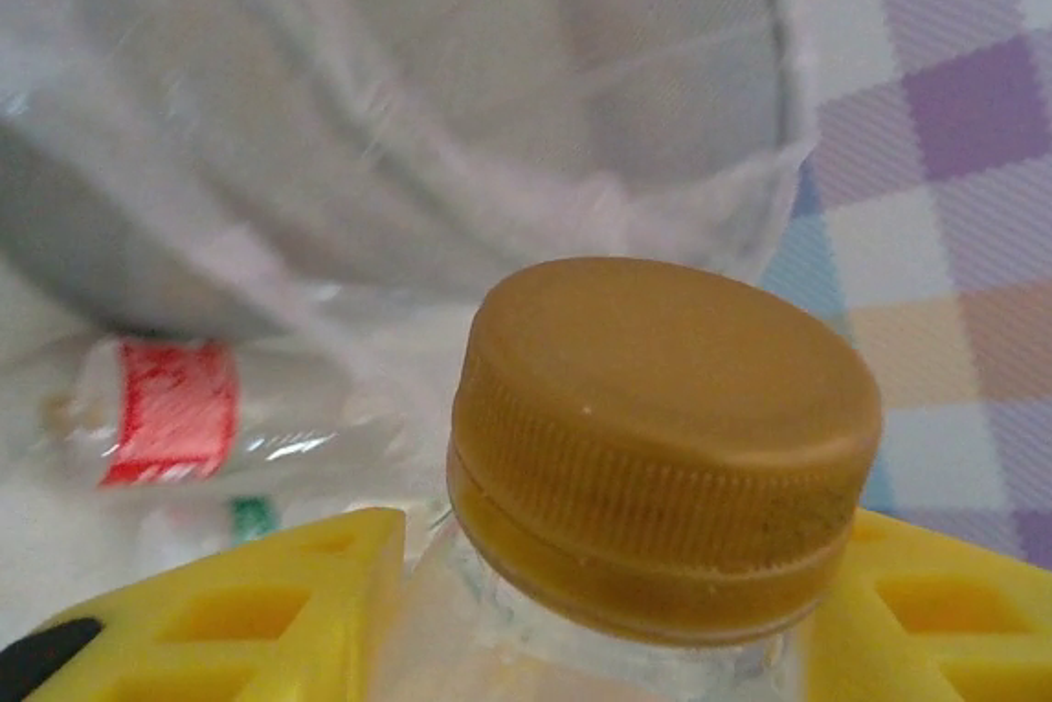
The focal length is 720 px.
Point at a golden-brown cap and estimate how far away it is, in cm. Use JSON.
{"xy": [667, 434], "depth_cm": 5.4}
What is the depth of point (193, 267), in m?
0.192
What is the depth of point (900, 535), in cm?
7.7
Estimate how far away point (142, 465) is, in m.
0.288
